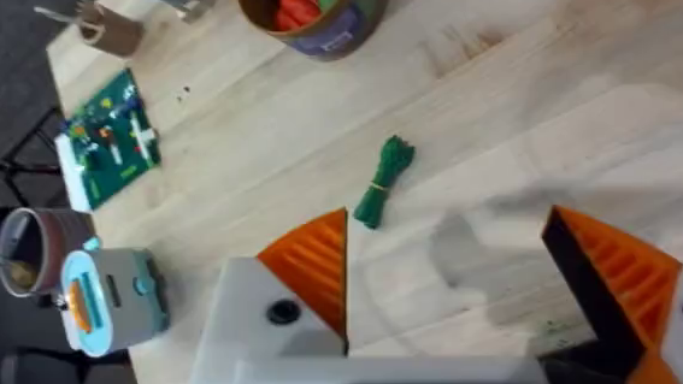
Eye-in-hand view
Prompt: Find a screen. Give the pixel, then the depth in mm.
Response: screen not visible

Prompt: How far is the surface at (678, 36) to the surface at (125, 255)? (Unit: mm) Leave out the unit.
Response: 651

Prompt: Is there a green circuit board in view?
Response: yes

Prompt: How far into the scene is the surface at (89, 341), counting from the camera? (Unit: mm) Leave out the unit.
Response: 534

